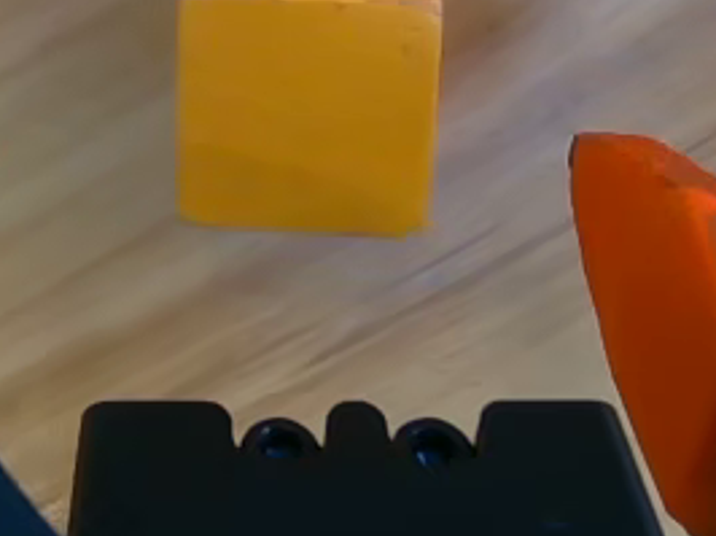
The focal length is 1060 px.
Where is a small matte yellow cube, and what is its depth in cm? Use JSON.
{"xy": [308, 49], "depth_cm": 16.2}
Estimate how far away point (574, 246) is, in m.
0.209
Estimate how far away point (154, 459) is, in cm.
7.8
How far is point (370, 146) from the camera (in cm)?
16.5
